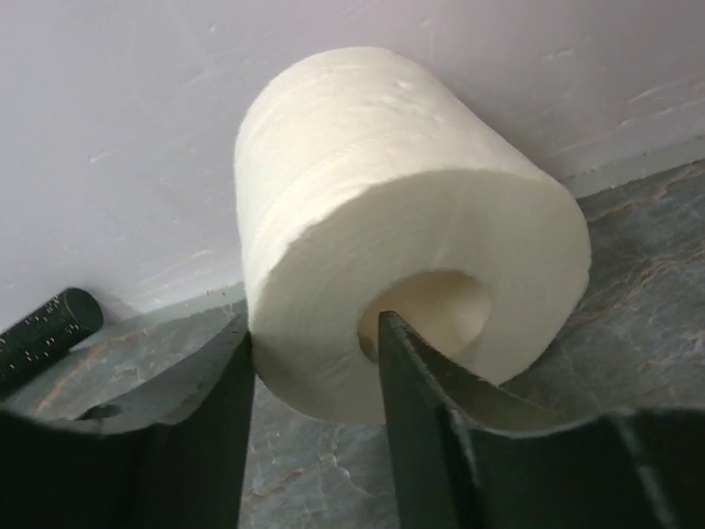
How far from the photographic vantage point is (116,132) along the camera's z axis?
0.796ft

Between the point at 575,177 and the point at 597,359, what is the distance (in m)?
0.098

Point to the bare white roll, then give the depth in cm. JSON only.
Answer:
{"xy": [387, 198], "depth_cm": 11.3}

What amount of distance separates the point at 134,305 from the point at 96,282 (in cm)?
3.2

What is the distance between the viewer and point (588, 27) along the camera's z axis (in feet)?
0.618

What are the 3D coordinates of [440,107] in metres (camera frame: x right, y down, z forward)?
(0.027, -0.049, 0.150)

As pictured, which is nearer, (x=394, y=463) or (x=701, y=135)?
(x=394, y=463)

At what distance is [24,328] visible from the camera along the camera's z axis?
32.7cm

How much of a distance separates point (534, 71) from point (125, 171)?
0.214 meters

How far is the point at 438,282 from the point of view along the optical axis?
0.500ft

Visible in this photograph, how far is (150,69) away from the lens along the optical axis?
216mm

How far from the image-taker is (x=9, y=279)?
1.135 feet

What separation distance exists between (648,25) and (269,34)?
0.148 meters

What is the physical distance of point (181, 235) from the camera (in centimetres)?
29.3

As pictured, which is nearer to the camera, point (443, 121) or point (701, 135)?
point (443, 121)

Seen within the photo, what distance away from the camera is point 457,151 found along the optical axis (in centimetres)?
12.1

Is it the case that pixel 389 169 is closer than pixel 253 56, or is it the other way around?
pixel 389 169

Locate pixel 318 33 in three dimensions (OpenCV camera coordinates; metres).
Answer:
(-0.014, -0.097, 0.198)
